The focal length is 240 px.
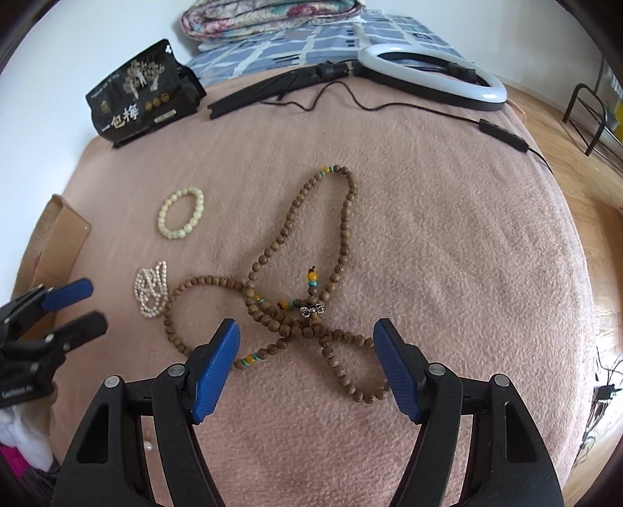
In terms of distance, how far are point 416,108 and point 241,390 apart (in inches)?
12.66

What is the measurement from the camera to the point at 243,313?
153 millimetres

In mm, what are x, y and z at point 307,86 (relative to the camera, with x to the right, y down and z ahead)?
(1, -242, 274)

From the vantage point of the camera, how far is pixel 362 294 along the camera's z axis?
14.5 cm

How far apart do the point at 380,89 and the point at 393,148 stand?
0.13 meters

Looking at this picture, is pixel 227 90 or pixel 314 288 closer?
pixel 314 288

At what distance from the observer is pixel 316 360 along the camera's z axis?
13.2 cm

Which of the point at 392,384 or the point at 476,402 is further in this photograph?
the point at 392,384

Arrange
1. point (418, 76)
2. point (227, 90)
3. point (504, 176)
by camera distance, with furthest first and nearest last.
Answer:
point (227, 90) > point (418, 76) > point (504, 176)

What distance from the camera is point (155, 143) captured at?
29.8 centimetres

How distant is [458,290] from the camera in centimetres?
13.3

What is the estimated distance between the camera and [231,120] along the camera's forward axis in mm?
270

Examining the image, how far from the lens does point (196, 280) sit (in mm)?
167

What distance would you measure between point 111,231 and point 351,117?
31.7cm

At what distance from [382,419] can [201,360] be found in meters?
0.10

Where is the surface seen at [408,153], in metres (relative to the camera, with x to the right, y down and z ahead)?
(0.093, -0.096, 0.189)

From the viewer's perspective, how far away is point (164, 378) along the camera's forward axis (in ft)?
0.21
